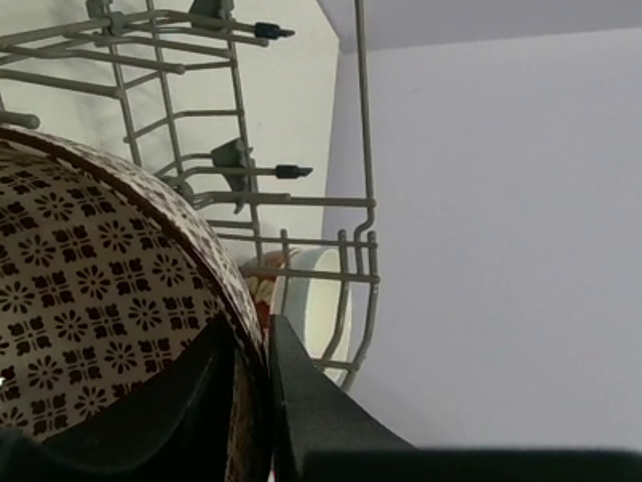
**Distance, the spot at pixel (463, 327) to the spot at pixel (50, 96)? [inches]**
22.1 inches

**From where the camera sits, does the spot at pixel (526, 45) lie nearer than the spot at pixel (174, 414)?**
No

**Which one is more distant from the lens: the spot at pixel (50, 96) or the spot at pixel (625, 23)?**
The spot at pixel (625, 23)

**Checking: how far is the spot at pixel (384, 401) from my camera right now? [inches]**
30.1 inches

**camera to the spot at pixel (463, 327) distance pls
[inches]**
29.7 inches

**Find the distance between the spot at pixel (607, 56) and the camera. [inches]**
30.3 inches

